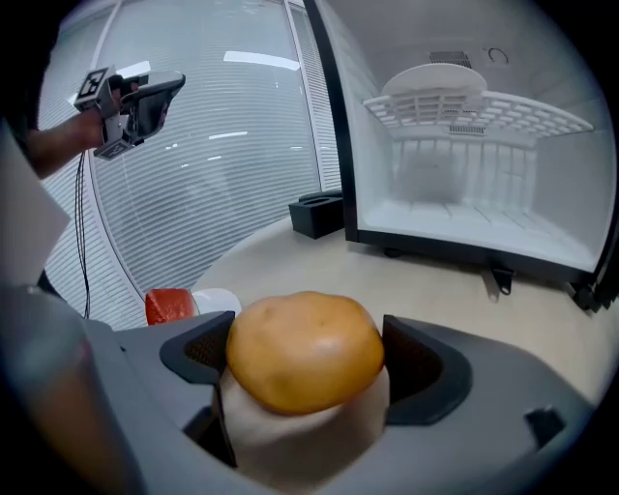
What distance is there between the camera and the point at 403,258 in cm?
20.1

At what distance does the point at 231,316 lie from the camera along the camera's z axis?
93mm

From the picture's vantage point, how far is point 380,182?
23.3 cm

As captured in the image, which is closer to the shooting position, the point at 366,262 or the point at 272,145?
the point at 366,262

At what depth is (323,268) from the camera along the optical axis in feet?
0.73

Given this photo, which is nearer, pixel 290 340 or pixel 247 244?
pixel 290 340

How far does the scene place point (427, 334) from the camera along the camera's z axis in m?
0.06

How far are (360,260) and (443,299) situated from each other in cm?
12.6

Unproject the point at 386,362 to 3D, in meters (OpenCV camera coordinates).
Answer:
(0.057, 0.085, 0.085)

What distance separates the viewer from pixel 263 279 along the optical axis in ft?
0.73

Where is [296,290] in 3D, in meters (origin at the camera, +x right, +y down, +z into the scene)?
(-0.018, 0.057, 0.190)

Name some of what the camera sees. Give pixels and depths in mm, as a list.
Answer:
- small white dish (219, 301): 173 mm
- orange-brown round bun (304, 349): 64 mm

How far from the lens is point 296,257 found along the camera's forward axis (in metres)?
0.27

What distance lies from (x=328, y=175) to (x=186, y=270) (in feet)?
2.99

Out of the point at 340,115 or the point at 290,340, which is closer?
the point at 290,340

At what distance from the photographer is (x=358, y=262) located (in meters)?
0.22

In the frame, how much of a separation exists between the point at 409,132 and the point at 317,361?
0.41m

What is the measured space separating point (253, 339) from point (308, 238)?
0.28 metres
